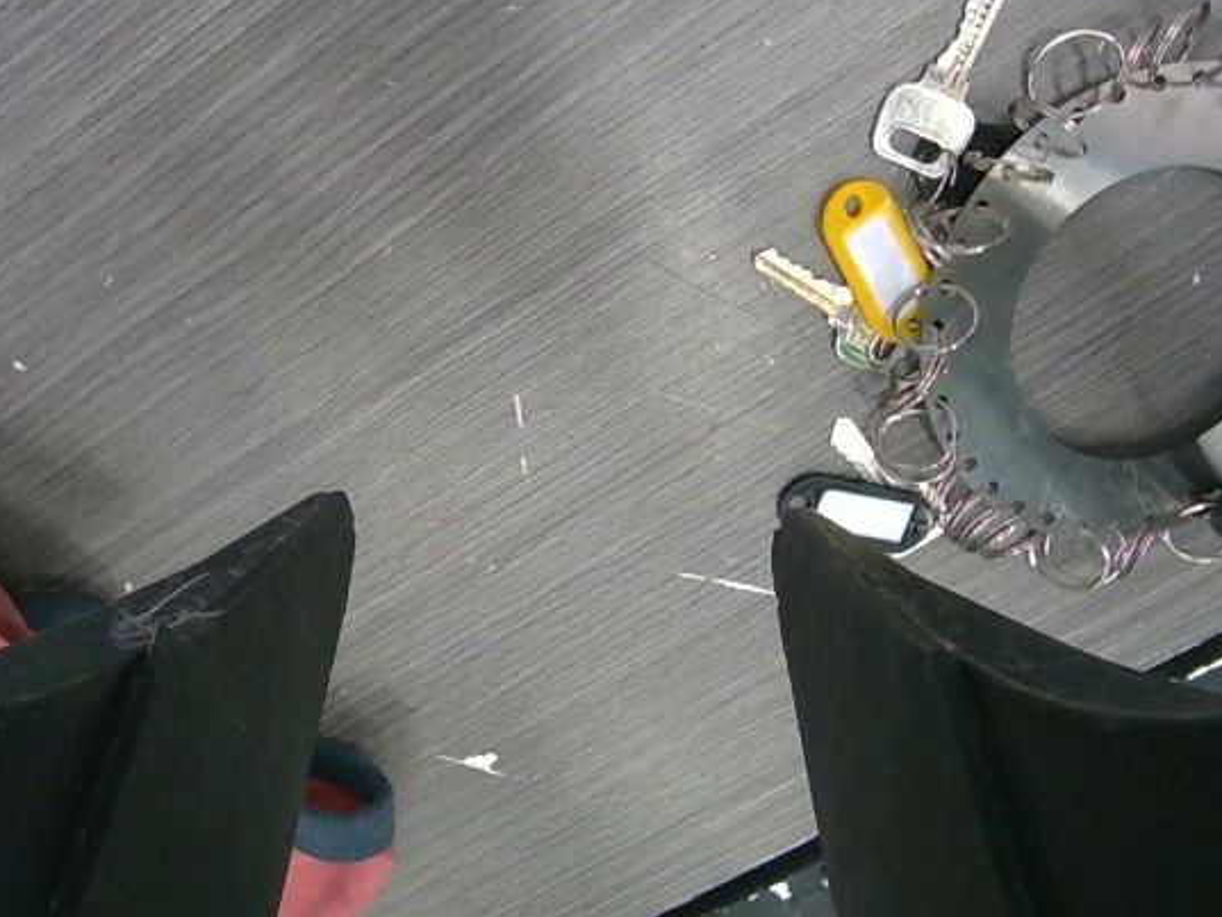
Plotting raw top-origin pixel (x, y) centers on a standard y-up chart, which point sits nearer the chart's bottom, the yellow-tagged key at (x=879, y=260) or the plain silver key at (x=929, y=112)? The plain silver key.
Using clock directions with 12 straight ahead, is the yellow-tagged key at (x=879, y=260) nearer 3 o'clock or 9 o'clock for someone behind the camera facing the same way? 3 o'clock.
